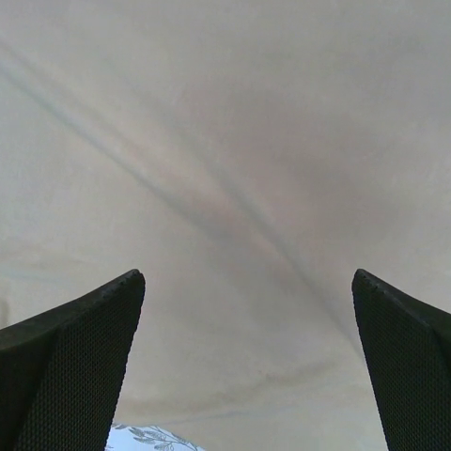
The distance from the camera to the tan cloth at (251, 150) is 21 centimetres.
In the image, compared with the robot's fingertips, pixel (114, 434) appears lower.
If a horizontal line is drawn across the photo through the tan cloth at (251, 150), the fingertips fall below it.
